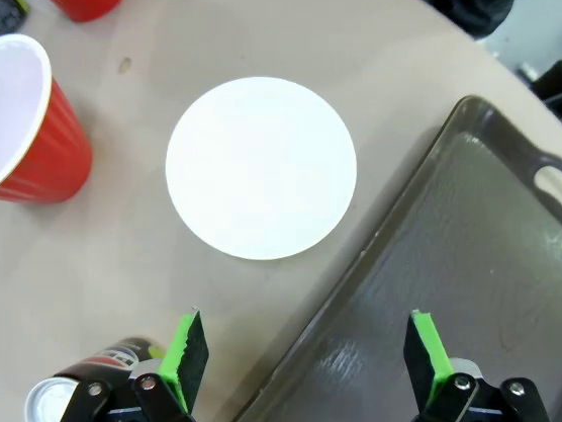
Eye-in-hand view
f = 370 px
[request] From the camera, how far is the spot at pixel (443,279)?
[reply] 25.2 cm
[request] is the camera less than 10 cm away from the spot at pixel (262,267)
Yes or no?
[reply] no
[request] Using depth, how far is the spot at pixel (70,171) from the spot at pixel (443,279)?
[reply] 27.3 cm
[request] I need the actual distance from the spot at pixel (262,267) to the spot at pixel (461,304), not the on-screen one.
[reply] 15.3 cm
[request] What is the Euclidean distance between the spot at pixel (461,329) and the spot at pixel (199,176)?
[reply] 21.8 cm
[request] Under 30 cm from the camera, the spot at pixel (199,176)? Yes or no?
[reply] yes
[request] Checking: how far is the spot at pixel (70,171) from my camera right now?
[reply] 21.3 cm
